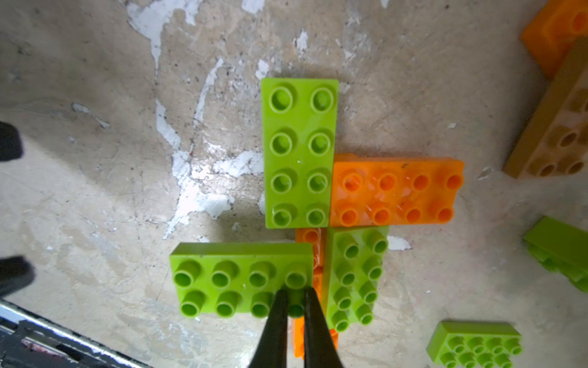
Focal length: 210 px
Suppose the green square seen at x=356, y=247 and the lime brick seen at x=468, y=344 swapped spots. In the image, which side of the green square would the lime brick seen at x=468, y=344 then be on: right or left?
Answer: left
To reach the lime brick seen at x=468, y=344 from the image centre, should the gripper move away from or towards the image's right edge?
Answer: towards
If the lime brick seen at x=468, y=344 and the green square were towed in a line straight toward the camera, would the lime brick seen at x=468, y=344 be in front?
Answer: no
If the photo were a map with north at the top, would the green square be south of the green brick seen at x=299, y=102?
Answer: yes
